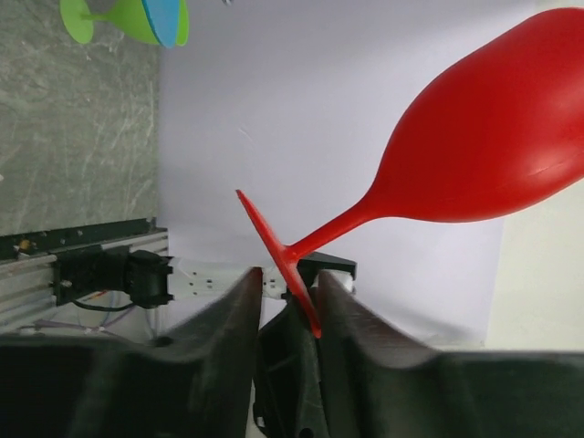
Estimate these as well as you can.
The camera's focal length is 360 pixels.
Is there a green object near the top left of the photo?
Yes, there is.
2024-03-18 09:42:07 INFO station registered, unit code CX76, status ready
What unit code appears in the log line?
CX76
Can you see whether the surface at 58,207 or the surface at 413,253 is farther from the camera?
The surface at 413,253
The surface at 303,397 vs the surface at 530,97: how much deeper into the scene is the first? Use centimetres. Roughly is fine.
4cm
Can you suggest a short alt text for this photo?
Robot gripper with a red plastic goblet
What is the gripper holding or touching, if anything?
The gripper is holding a red plastic goblet by its flat base.
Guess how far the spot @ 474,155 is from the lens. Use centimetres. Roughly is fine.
15cm
